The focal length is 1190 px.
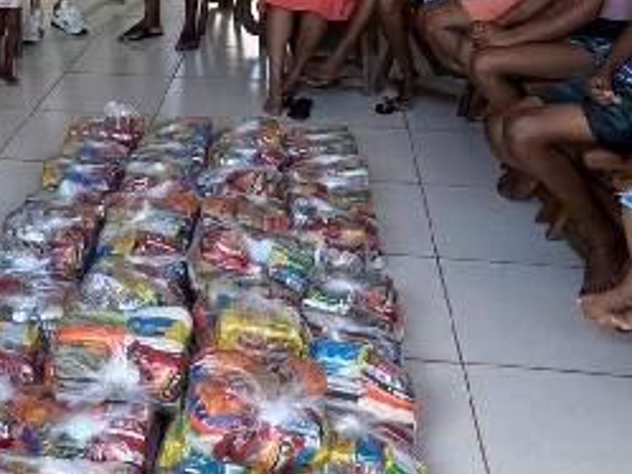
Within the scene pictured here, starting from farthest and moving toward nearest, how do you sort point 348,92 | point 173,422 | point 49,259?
1. point 348,92
2. point 49,259
3. point 173,422

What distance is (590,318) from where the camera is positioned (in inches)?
122

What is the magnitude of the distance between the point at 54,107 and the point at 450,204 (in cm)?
163

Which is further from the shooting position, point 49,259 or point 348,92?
point 348,92

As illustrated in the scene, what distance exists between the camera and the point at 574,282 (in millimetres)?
3338

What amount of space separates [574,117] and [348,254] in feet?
2.65

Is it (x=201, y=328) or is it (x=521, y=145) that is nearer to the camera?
(x=201, y=328)

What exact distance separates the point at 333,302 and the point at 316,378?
0.43m

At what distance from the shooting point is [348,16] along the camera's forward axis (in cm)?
486

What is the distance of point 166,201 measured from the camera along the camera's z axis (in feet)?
10.3

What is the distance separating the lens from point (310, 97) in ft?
16.2

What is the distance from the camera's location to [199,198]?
3261 millimetres

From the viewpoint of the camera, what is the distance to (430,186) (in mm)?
4001

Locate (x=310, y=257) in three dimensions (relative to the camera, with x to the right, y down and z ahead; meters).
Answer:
(-0.02, 0.05, 2.95)

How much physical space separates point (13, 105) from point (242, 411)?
2705mm

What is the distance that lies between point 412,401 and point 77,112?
2489 millimetres

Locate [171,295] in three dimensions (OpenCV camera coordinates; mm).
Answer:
(-326, 131, 2649)

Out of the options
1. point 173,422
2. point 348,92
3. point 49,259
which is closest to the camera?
point 173,422

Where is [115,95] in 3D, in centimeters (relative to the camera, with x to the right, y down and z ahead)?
(-80, -56, 474)

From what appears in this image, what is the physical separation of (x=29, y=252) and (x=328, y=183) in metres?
1.04

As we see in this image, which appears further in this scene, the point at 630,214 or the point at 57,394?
the point at 630,214

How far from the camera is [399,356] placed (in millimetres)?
2607

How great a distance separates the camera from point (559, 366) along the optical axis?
9.41 ft
